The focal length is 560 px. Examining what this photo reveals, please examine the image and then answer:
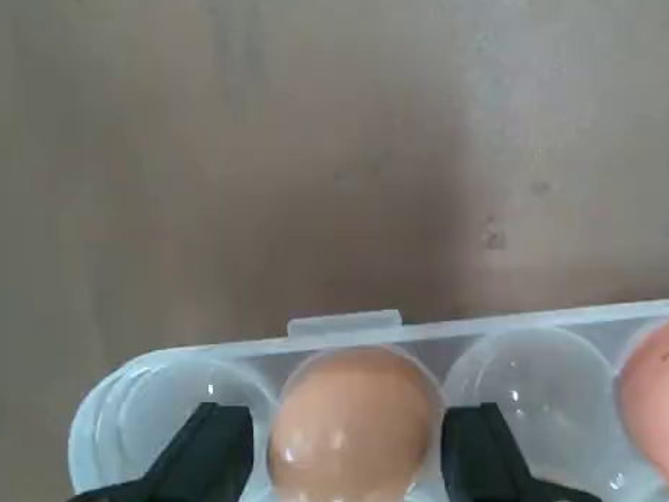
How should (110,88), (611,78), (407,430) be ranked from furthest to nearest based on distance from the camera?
(110,88)
(611,78)
(407,430)

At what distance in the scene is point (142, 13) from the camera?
0.570ft

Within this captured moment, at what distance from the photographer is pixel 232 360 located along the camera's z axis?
161 millimetres

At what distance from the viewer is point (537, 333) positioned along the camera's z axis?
0.488 feet

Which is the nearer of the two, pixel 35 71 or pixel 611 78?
pixel 611 78

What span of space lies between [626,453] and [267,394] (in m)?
0.106

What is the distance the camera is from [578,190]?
16.5cm

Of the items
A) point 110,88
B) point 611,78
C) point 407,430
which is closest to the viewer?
point 407,430

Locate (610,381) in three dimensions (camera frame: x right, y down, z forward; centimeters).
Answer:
(7.8, 3.7, 15.2)

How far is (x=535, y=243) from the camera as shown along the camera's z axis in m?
0.170

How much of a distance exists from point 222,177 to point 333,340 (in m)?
0.066

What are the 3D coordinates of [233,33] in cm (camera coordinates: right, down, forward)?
(-3.0, -6.5, 17.1)

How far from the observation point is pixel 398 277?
0.178m

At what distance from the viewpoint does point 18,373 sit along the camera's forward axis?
20.4cm

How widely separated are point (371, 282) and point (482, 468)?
0.268ft

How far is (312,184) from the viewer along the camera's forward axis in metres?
0.177

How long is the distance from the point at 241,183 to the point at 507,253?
87 mm

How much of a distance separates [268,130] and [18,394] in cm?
12.9

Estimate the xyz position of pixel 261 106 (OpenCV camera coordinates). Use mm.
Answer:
(-22, -44, 174)

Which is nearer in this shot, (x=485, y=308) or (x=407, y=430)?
(x=407, y=430)

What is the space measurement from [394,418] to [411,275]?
54 mm

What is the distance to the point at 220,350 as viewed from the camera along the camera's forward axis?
156mm

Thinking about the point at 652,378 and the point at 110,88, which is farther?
the point at 110,88
